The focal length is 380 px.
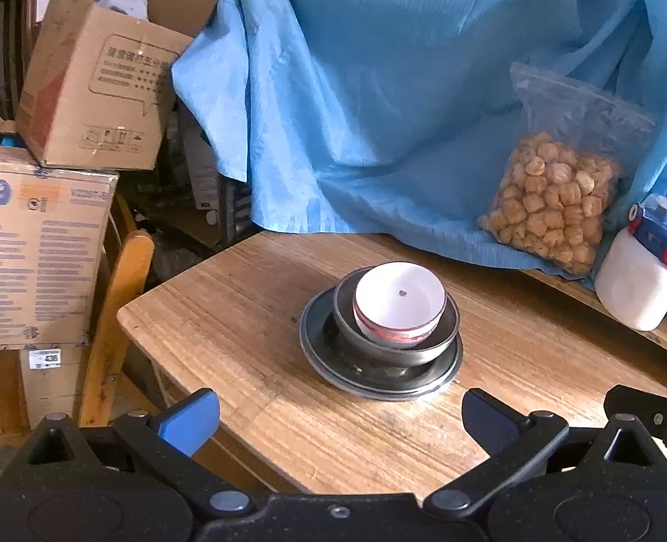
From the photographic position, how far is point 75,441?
66 mm

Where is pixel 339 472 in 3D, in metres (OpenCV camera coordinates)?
(0.004, 0.158, 0.265)

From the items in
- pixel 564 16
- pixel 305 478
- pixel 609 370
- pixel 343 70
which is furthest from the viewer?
pixel 343 70

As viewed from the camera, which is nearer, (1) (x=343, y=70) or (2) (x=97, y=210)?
(2) (x=97, y=210)

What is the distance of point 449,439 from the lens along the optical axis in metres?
0.299

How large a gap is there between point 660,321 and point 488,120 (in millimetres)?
376

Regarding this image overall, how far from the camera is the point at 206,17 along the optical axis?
410 millimetres

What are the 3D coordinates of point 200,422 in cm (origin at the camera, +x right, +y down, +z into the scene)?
(-4.4, 4.9, 11.2)

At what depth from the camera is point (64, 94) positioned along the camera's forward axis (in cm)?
30.6

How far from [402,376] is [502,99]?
1.319 ft

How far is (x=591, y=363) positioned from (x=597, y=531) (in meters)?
0.466

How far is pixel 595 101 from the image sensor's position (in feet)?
1.198

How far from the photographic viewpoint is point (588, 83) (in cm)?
36.3

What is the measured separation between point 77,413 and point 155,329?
0.382 meters

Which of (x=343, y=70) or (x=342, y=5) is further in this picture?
(x=343, y=70)

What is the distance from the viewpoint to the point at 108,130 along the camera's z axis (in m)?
0.382

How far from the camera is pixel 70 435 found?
68mm

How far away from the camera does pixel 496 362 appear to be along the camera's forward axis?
0.387m

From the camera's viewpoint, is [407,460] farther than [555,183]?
No

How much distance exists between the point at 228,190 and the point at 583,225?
483 mm

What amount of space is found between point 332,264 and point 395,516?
46.9 centimetres

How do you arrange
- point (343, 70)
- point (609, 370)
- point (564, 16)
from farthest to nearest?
point (343, 70) > point (609, 370) > point (564, 16)

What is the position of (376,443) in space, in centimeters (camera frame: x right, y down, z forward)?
(3.6, 14.5, 29.2)
